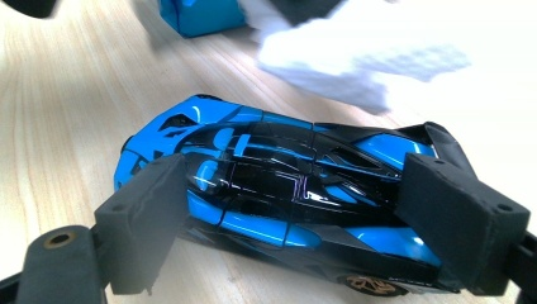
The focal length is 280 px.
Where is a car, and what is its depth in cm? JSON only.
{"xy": [293, 180], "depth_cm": 10.0}
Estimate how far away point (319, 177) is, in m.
0.101
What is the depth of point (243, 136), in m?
0.112
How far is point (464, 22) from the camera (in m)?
0.234
